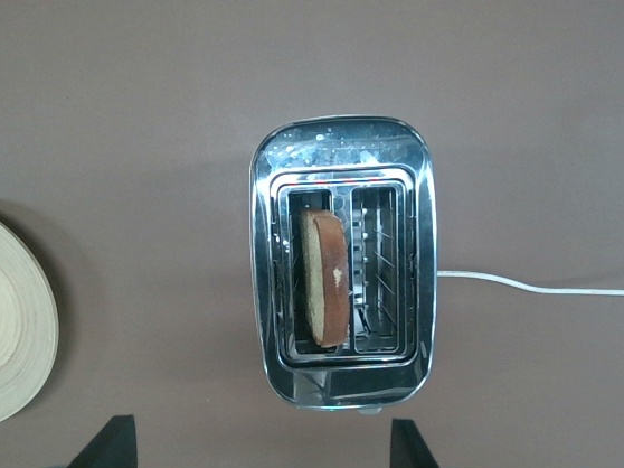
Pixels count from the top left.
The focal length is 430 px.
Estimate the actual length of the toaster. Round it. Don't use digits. twenty-five centimetres
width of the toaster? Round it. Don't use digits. fifteen centimetres
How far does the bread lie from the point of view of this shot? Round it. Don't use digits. thirty-one centimetres
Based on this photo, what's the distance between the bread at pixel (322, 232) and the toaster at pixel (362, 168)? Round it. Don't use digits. seven centimetres
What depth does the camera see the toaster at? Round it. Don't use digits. thirty-five centimetres
